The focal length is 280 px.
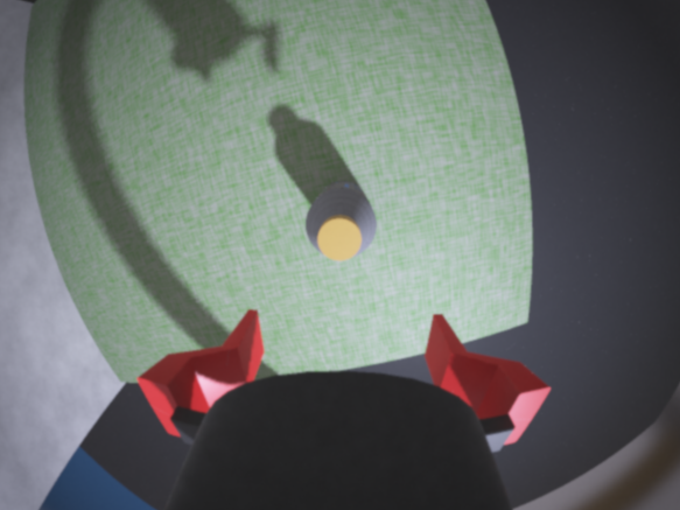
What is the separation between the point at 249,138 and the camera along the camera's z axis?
0.297 metres

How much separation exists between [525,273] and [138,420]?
2.467 m

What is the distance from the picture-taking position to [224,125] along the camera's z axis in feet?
0.956

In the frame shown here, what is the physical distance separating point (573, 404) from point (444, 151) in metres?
2.247

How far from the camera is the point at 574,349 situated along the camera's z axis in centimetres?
113.7

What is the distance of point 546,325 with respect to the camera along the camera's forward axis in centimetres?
107.5

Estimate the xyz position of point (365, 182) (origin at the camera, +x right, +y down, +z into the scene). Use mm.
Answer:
(29, -83, 313)

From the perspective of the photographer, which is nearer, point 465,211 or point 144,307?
point 465,211

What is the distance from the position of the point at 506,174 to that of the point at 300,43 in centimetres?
29.8

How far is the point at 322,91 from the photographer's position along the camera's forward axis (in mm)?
278

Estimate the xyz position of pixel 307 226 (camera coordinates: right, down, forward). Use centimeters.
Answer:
(-2.7, -2.3, 22.9)

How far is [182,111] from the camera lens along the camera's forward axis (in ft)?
0.930

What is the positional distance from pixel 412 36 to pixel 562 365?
5.841 ft

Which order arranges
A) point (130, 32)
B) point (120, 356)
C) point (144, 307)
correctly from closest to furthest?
point (130, 32)
point (144, 307)
point (120, 356)

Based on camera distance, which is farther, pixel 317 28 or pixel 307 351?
pixel 307 351

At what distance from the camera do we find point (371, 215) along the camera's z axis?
0.729 feet

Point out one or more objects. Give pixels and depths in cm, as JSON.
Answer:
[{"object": "bottle", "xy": [340, 228], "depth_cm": 18.8}]

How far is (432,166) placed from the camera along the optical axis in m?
0.303
